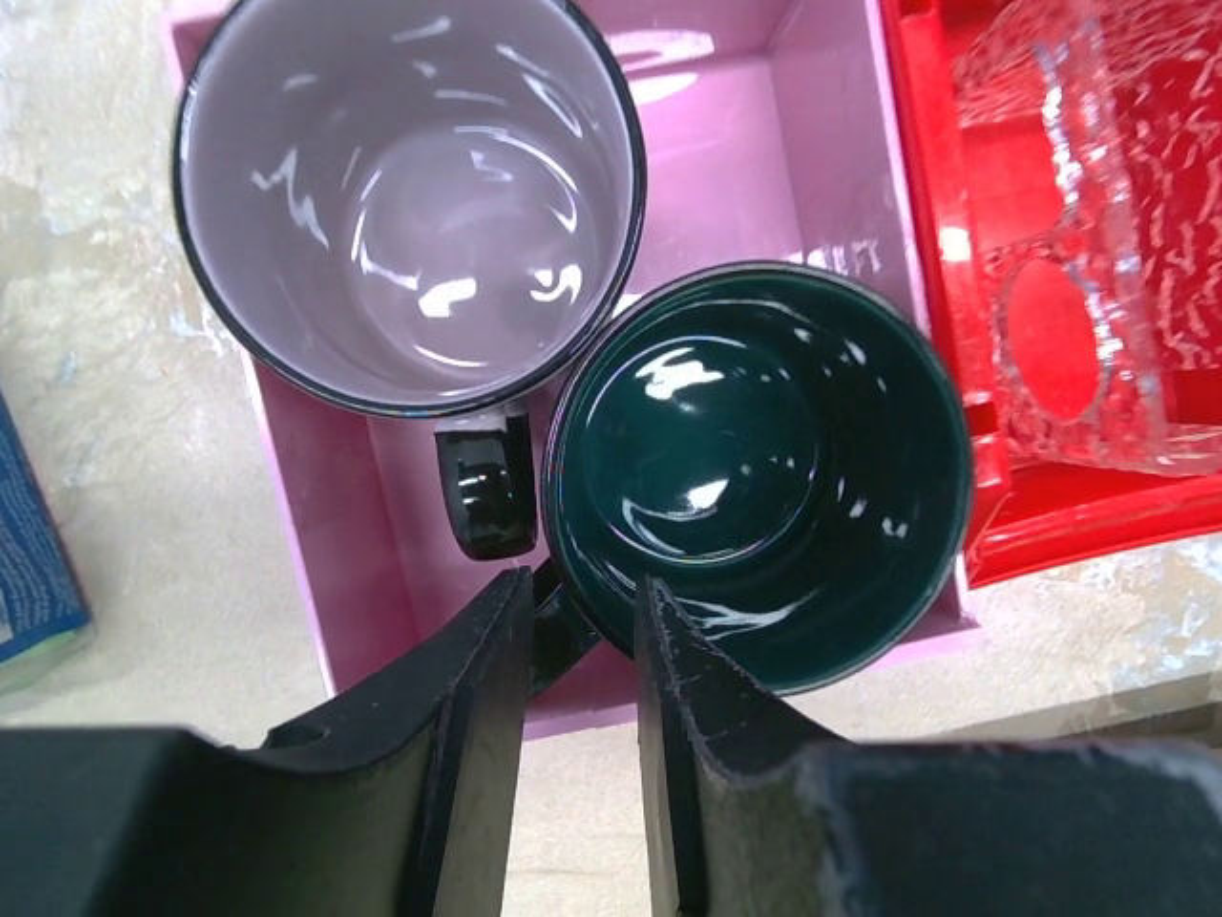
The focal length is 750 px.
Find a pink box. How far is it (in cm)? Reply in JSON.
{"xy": [766, 106], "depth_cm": 22.5}
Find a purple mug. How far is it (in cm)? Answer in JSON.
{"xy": [316, 142], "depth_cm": 16.0}
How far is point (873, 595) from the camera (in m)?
0.166
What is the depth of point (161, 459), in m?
0.230
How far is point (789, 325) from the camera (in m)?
0.162
